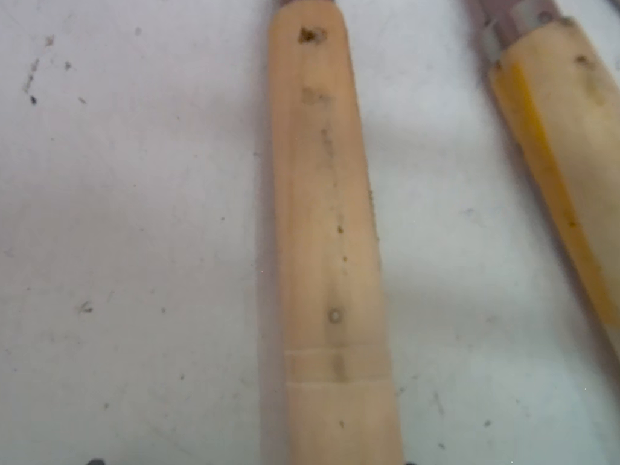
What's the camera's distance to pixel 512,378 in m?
0.108
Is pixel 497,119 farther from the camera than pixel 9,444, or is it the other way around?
pixel 497,119
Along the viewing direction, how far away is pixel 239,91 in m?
0.114
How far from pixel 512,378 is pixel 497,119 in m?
0.064
